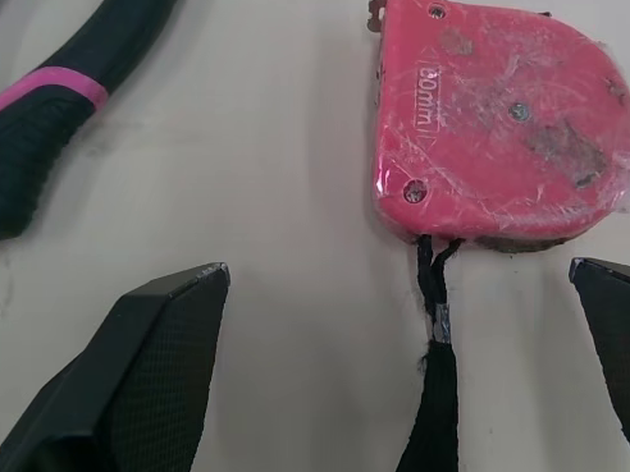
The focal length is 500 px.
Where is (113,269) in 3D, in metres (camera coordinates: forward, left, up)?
(0.112, 0.043, -0.007)

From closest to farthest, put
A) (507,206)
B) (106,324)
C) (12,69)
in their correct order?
(106,324), (507,206), (12,69)

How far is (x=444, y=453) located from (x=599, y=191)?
6.3cm

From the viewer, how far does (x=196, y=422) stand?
3.25 inches

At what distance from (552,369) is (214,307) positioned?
0.234ft

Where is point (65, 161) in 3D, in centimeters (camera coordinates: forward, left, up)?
(12.1, 5.8, 1.7)

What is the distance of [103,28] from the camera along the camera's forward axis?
0.395 feet

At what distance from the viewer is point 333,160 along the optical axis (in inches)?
4.80

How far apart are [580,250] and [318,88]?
0.248 ft

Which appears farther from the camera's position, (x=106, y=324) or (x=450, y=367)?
(x=450, y=367)

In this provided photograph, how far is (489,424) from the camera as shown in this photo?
0.100m

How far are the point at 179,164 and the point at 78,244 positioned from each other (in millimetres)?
28

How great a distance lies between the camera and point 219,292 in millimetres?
94

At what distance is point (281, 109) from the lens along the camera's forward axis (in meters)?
0.127

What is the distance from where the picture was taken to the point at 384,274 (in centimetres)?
11.2

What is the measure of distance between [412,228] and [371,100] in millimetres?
42

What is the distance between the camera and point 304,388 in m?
0.103

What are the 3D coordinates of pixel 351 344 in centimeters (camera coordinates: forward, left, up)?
(10.6, -0.8, -2.3)

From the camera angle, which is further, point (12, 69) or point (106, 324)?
point (12, 69)

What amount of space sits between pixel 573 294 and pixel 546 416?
0.028 metres

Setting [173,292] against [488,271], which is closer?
[173,292]

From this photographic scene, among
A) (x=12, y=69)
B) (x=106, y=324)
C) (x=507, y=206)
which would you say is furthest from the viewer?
(x=12, y=69)

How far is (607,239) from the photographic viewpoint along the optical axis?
116mm
